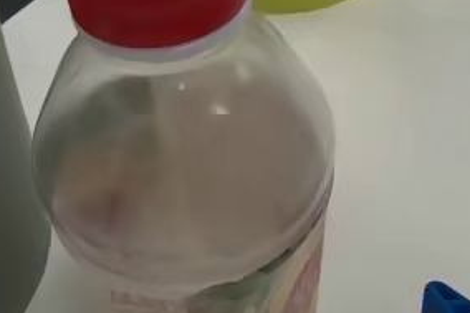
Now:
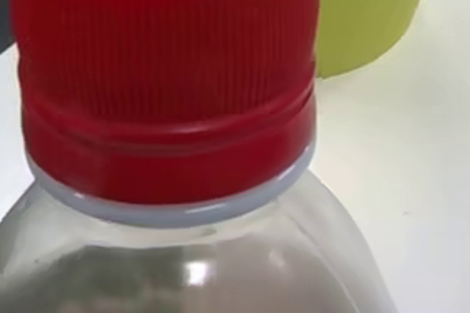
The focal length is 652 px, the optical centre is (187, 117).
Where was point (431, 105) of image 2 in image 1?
[402, 30]
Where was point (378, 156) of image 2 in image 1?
[355, 71]
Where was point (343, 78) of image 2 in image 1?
[327, 12]
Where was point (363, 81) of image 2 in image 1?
[344, 14]
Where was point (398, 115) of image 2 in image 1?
[373, 38]
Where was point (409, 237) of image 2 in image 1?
[380, 130]
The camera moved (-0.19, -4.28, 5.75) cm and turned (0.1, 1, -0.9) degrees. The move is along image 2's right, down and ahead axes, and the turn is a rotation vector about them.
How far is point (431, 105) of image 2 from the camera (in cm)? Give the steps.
In image 1: (402, 30)
Lens distortion: small
Without the rotation = (402, 30) rotated by (-0.1, -1, 0.9) degrees = (391, 35)
Parallax in y = 35 - 105 = -70 px
Pixels from centre = 35 - 117 = -82 px
Depth = (focal length * move down - pixels from centre * move ahead) / parallax = (652 * (-4.28) - (-82) * 5.75) / (-70) = (-2790.56 - (-471.5)) / (-70) = -2319.06 / (-70) = 33.1 cm
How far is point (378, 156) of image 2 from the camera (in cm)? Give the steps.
In image 1: (355, 71)
Lens distortion: small
Without the rotation = (355, 71) rotated by (-0.1, -1, 0.9) degrees = (344, 75)
Parallax in y = 75 - 156 = -81 px
Pixels from centre = 75 - 117 = -42 px
Depth = (focal length * move down - pixels from centre * move ahead) / parallax = (652 * (-4.28) - (-42) * 5.75) / (-81) = (-2790.56 - (-241.5)) / (-81) = -2549.06 / (-81) = 31.5 cm
